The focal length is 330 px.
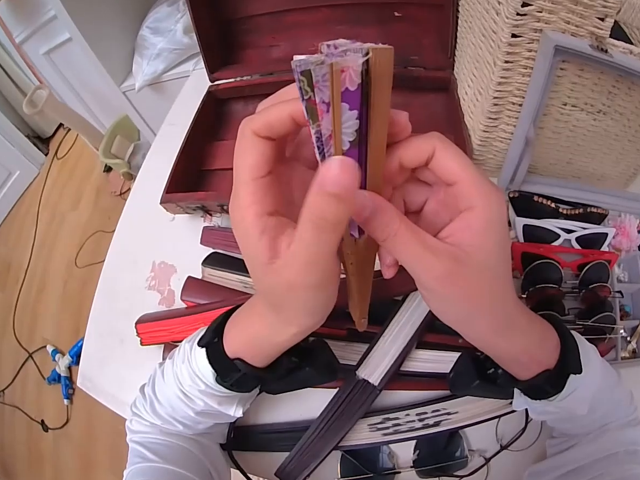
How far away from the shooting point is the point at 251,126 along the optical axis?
0.135 m

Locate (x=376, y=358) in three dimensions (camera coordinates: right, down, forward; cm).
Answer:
(5.0, 10.6, 28.2)

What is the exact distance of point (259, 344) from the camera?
0.637 ft

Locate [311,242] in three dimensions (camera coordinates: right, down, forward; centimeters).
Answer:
(-0.3, 0.1, 13.2)

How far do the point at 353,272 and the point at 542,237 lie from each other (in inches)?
10.42

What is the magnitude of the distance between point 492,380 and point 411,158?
0.587 feet

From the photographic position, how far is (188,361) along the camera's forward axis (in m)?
0.222

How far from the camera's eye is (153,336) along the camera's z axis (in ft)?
1.130

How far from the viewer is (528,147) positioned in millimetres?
283

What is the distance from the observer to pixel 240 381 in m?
0.209

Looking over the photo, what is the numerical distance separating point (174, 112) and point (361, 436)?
595mm

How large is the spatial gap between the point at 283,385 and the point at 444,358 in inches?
6.06

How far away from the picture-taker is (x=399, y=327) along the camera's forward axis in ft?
0.936

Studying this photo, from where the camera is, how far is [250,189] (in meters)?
0.142

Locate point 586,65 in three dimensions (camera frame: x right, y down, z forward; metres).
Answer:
(0.242, -0.161, 0.200)

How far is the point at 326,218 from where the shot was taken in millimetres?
128

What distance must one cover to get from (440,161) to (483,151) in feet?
0.809

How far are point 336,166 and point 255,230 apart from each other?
0.048 meters
